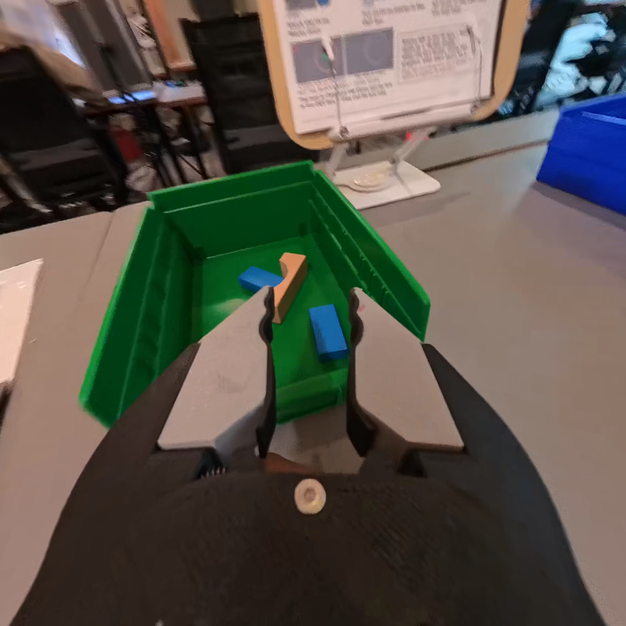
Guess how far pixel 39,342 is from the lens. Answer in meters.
0.313 m
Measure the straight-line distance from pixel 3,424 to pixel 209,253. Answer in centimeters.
27.8 cm
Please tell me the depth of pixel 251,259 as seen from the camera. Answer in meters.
0.382 m
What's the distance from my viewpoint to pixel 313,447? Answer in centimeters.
21.1 cm
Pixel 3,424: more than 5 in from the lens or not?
yes
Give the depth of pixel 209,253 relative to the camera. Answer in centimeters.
39.1 cm
